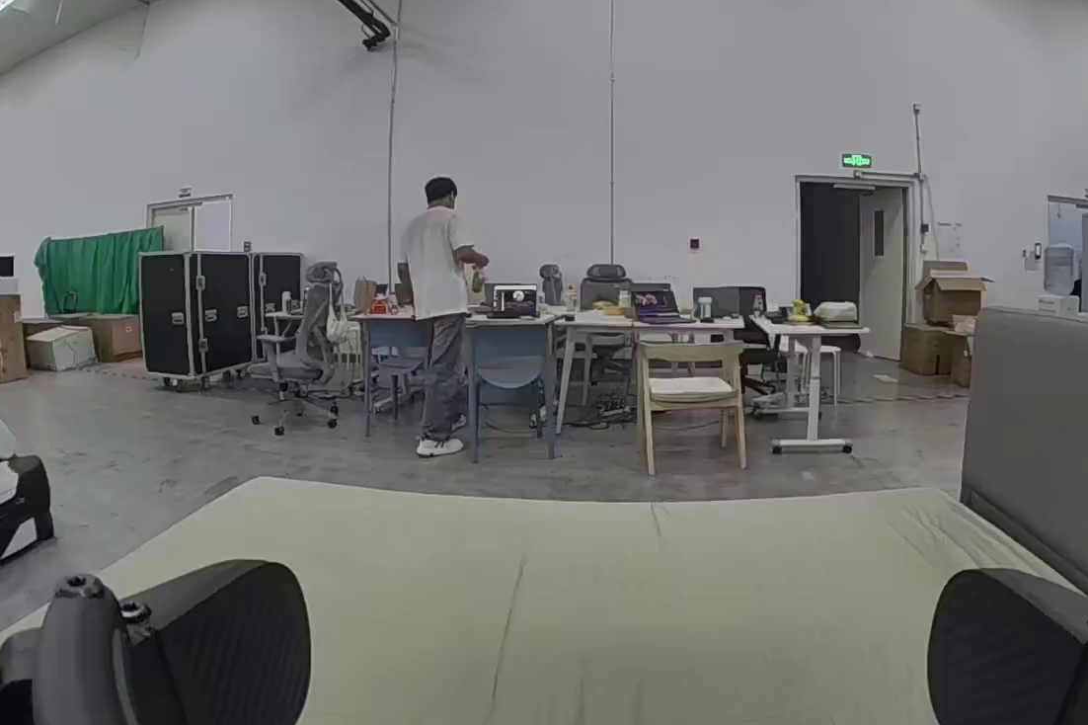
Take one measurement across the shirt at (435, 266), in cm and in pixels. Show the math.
Real size ~ 68.0 cm
Opposite edges: (434, 317), (438, 205)
Size in the image = sqrt((438 - 434)**2 + (317 - 205)**2) = 112 px
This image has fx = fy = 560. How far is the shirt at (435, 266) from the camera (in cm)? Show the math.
Depth = focal length * real size / size in the image = 560 * 68.0 / 112 = 340.0 cm
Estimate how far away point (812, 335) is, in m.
3.094
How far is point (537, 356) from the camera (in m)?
3.109
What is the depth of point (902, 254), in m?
6.191
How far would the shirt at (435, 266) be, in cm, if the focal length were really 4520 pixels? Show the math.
Depth = focal length * real size / size in the image = 4520 * 68.0 / 112 = 2744.3 cm
